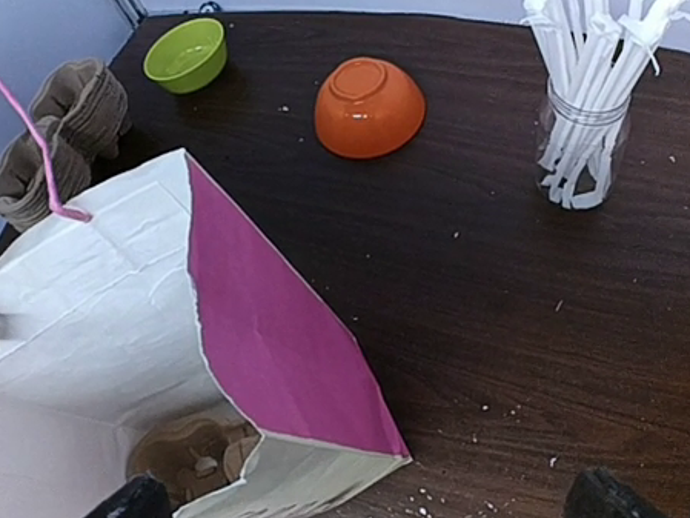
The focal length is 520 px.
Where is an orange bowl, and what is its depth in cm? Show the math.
Pixel: (368, 108)
Edge pixels: (314, 108), (426, 108)
Apparent size = 426 - 314 = 112 px
Physical size ≈ 11.3 cm
Distance from the camera = focal length · physical size / apparent size = 520 · 11.3 / 112 = 52.5 cm
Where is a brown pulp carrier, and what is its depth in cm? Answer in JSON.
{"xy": [185, 457], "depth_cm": 36.5}
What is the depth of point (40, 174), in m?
0.476
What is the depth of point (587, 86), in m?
0.306
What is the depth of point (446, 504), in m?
0.342
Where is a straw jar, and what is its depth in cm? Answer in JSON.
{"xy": [580, 116], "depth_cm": 33.5}
